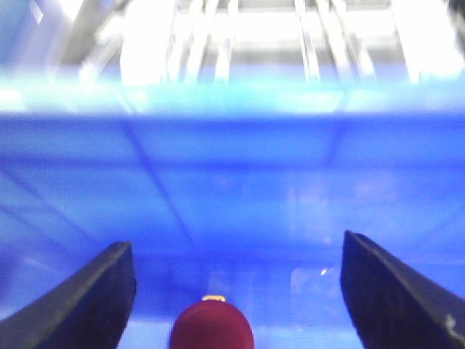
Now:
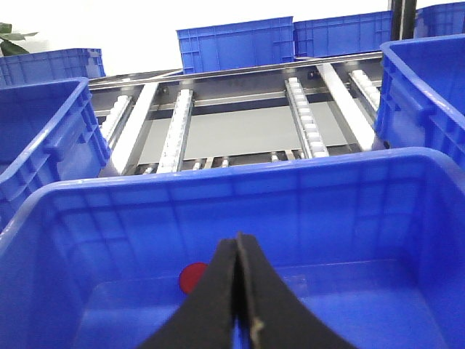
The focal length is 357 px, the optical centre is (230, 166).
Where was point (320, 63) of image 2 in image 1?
out of view
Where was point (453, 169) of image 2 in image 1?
out of view
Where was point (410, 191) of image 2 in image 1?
out of view
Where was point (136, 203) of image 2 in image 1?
[56, 158]
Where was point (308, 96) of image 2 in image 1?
out of view
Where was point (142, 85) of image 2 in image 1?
out of view
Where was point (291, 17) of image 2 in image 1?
out of view
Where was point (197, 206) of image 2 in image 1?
[215, 175]
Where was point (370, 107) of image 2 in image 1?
out of view
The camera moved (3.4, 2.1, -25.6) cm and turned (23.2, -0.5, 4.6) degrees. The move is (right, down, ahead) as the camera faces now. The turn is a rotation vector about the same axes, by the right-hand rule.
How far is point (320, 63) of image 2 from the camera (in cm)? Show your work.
Match in image 1: out of view, so can't triangulate
Depth ≈ 101.7 cm
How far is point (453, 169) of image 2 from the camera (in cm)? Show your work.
Match in image 1: out of view, so can't triangulate
Depth ≈ 33.8 cm
